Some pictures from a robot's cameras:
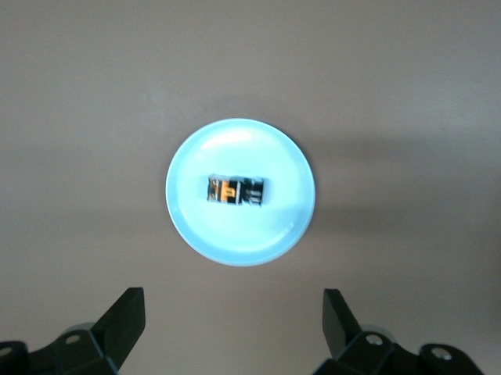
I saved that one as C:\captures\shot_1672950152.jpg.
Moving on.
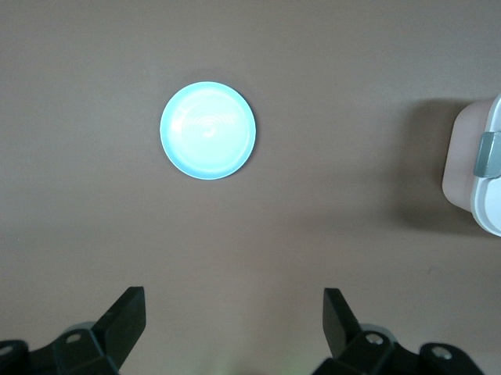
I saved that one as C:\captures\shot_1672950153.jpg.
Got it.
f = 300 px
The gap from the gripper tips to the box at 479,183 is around 44.3 centimeters.
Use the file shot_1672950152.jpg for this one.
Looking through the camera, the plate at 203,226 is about 39.9 centimeters away.
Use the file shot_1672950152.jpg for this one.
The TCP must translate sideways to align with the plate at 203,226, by 5.5 centimeters to the left.
